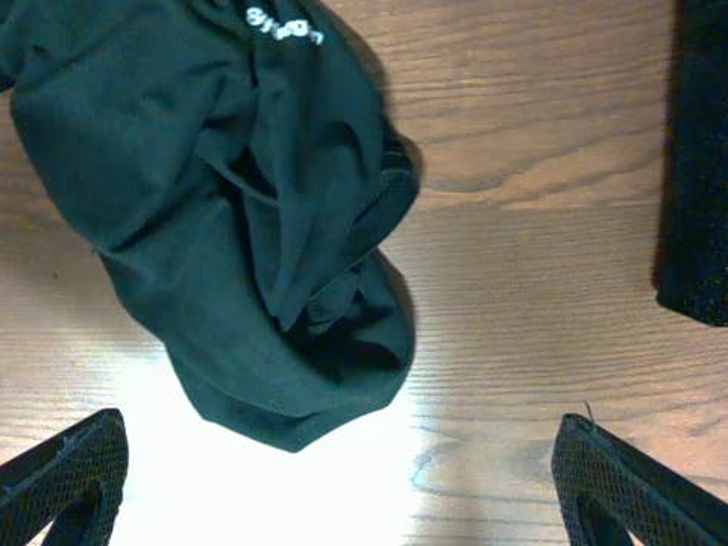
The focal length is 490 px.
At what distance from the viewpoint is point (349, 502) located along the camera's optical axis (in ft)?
1.324

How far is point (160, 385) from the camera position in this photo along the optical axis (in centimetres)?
38.3

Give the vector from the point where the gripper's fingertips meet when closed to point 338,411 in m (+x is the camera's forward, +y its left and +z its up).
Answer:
(0.281, 0.014, -0.071)

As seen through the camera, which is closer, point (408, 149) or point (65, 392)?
point (408, 149)

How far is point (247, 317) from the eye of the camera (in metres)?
0.302

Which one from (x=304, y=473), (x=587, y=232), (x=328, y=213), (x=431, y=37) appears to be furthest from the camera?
(x=304, y=473)

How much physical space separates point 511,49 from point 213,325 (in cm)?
27.0

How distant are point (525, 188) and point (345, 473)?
261 millimetres

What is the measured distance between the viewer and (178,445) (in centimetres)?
39.3

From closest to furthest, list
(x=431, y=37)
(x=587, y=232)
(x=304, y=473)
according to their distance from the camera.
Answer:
(x=431, y=37) → (x=587, y=232) → (x=304, y=473)

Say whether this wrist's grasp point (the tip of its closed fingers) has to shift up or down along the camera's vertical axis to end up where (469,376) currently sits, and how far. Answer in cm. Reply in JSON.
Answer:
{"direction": "down", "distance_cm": 4.5}

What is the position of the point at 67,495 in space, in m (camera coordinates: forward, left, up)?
(0.074, 0.046, -0.035)

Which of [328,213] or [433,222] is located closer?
[328,213]

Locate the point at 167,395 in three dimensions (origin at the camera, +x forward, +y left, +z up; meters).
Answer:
(0.384, 0.156, -0.097)

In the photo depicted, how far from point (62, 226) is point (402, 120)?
0.860 feet

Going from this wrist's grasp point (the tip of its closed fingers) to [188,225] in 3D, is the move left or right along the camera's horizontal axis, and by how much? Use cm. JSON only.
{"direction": "left", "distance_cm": 10.7}

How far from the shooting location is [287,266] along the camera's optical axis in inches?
11.63

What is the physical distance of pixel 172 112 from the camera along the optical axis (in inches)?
11.62

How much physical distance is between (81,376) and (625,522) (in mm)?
407

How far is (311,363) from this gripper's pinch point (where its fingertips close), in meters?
0.220

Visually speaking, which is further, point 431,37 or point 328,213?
point 431,37

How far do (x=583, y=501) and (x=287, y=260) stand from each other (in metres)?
0.229

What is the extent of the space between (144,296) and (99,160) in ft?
0.308

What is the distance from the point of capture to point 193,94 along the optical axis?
0.964 feet

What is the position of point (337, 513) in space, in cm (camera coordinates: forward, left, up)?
(40.6, 2.2, -19.9)

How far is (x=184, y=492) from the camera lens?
40.2cm

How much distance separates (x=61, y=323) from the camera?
0.372 meters
